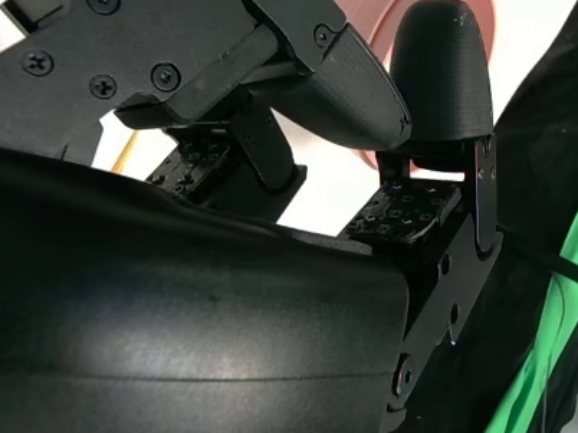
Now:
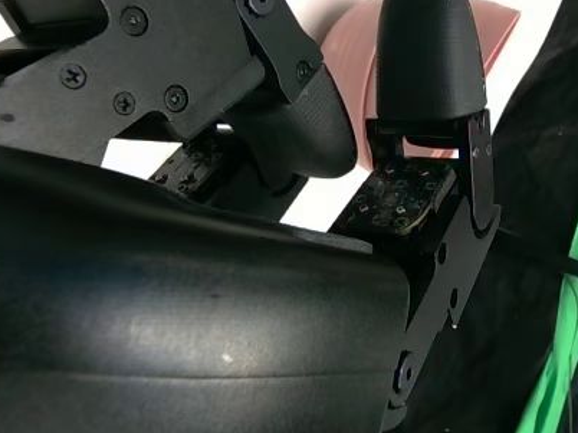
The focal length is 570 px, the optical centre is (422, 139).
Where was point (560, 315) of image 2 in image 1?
[544, 313]
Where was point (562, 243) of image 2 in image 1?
[555, 242]
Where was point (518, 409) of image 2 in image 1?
[493, 402]
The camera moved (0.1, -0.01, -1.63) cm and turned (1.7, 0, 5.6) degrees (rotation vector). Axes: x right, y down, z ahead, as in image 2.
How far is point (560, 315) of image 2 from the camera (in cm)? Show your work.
In image 1: (544, 313)
Lens distortion: small
Corrected for the turn = (544, 313) rotated by (-1.7, 0, -5.6) degrees = (563, 319)
Disparity in y = 319 - 315 = 4 px, too small to triangulate
Depth ≈ 74.9 cm
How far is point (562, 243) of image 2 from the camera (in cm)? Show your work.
In image 1: (555, 242)
Lens distortion: small
Corrected for the turn = (555, 242) rotated by (-1.7, 0, -5.6) degrees = (566, 246)
Disparity in x = 566 - 562 = 4 px, too small to triangulate
Depth ≈ 79.3 cm
